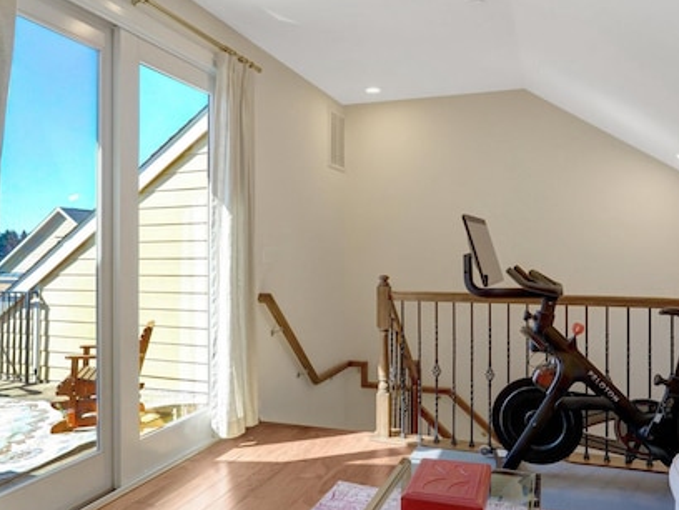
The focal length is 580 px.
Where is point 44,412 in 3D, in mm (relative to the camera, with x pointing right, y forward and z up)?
(-1278, 2517, -684)

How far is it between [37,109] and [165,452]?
1835mm

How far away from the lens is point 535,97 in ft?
16.5

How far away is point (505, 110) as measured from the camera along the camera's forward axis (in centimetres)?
511

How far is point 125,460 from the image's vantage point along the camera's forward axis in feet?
9.36

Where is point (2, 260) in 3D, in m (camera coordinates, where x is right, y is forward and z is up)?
(-1.32, 2.32, -0.03)

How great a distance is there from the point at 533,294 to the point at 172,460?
2131mm

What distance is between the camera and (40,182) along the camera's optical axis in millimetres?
2513

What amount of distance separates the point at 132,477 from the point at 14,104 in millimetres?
1814

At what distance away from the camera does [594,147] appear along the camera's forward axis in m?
4.86

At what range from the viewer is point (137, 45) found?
300 centimetres

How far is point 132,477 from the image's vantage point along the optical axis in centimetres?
290

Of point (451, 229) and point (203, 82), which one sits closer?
point (203, 82)

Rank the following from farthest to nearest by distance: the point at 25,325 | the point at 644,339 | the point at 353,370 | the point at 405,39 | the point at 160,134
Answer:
the point at 353,370 > the point at 644,339 > the point at 405,39 > the point at 160,134 > the point at 25,325

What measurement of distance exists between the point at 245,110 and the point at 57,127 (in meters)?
1.31

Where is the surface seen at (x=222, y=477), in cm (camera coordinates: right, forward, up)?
(-61, 296, -115)

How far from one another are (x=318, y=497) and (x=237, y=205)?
1.78m

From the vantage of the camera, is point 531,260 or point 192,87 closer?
point 192,87

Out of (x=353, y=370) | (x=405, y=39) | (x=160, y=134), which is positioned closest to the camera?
(x=160, y=134)

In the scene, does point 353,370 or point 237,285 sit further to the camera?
point 353,370

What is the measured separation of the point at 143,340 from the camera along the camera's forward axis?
121 inches

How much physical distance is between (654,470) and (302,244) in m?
2.91

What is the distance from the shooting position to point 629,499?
2.66m
